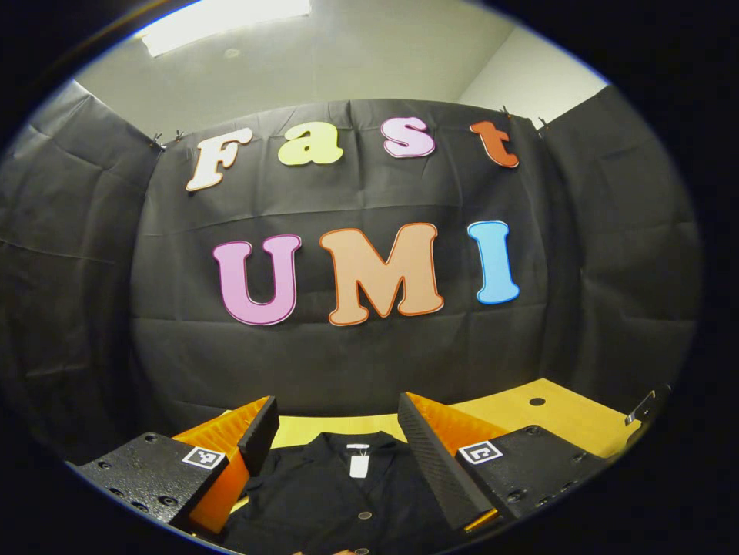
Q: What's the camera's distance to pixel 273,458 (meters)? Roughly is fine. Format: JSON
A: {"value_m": 0.36}
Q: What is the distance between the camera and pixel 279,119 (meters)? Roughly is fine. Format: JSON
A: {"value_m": 0.75}
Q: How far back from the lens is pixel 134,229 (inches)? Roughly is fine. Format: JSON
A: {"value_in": 25}
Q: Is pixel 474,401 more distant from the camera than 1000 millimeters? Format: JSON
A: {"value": false}
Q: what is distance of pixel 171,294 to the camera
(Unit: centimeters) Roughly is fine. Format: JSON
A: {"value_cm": 64}
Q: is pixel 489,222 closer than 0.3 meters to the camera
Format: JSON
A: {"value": false}
